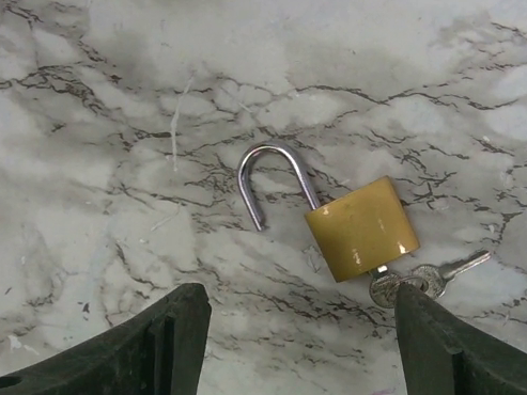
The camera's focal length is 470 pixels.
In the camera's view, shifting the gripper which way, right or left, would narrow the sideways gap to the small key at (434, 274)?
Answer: Right
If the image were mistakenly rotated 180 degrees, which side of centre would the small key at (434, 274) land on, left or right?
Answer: Left
